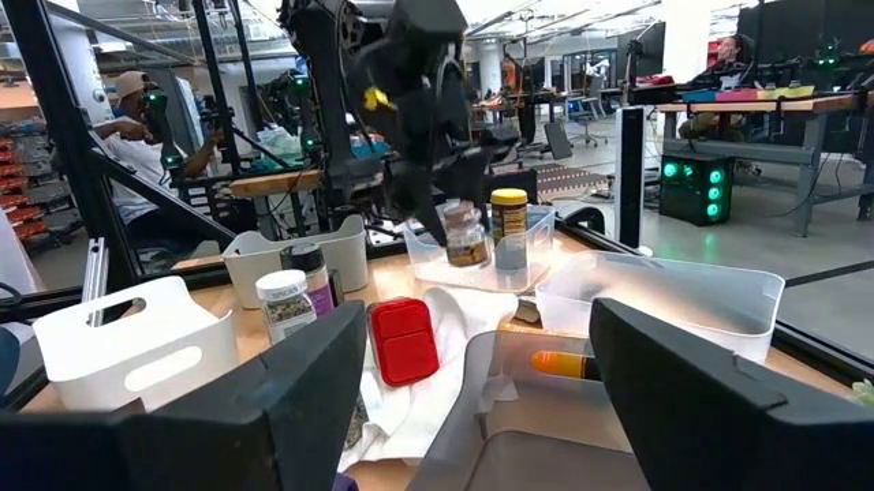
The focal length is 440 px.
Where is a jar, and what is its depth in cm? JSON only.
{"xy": [280, 287], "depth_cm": 39.5}
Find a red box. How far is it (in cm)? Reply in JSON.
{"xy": [402, 332], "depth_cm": 35.9}
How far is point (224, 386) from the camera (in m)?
0.063
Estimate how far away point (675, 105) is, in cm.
352.8
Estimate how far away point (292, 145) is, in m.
2.439
